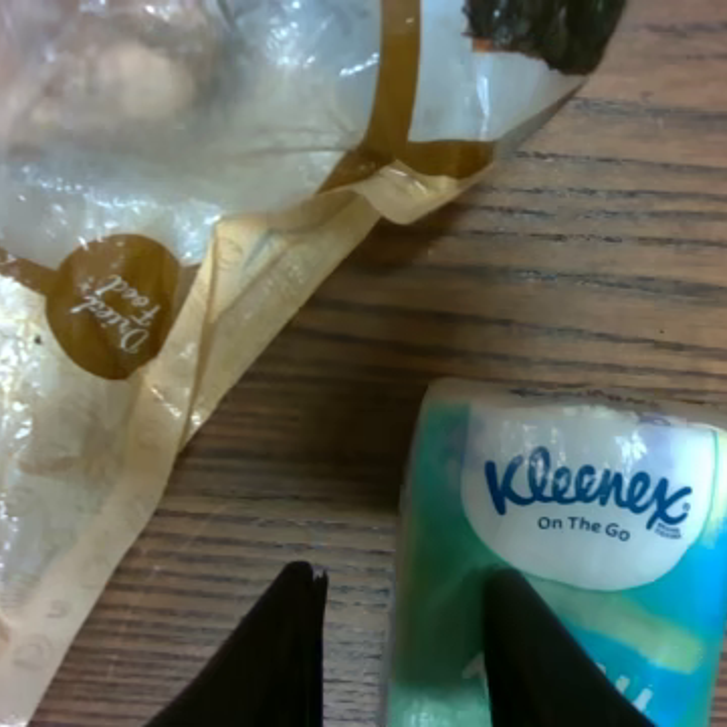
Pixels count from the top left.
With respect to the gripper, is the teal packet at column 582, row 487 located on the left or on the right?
right

